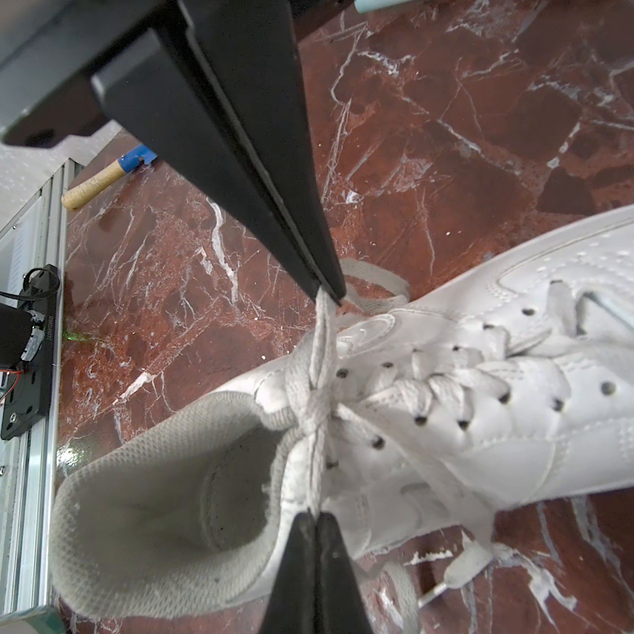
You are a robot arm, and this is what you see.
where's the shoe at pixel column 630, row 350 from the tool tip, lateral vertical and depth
The hand-frame displacement from the fingertips to the shoe at pixel column 630, row 350 is 8.8 cm right, 3.7 cm up and 2.1 cm forward.

